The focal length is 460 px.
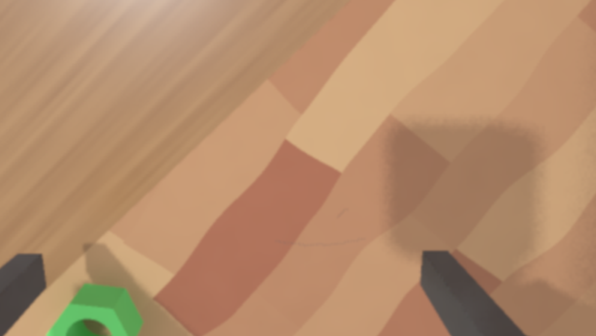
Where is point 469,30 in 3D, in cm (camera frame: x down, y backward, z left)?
(-4.4, -14.9, -5.4)

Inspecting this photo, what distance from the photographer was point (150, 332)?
0.565 feet

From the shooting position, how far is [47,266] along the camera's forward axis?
16.3 cm

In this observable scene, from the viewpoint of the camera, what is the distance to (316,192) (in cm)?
16.1

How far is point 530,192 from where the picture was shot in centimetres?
16.5

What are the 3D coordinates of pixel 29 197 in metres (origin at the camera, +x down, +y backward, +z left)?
(0.010, -0.156, 0.093)

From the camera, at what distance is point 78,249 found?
0.162 meters

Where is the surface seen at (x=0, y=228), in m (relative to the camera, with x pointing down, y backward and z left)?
(0.021, -0.158, 0.105)

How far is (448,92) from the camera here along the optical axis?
15.4cm

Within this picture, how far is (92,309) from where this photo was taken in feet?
0.503

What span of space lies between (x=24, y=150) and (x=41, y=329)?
0.223 feet

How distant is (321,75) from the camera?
15.0 centimetres

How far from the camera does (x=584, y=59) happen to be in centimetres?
15.3
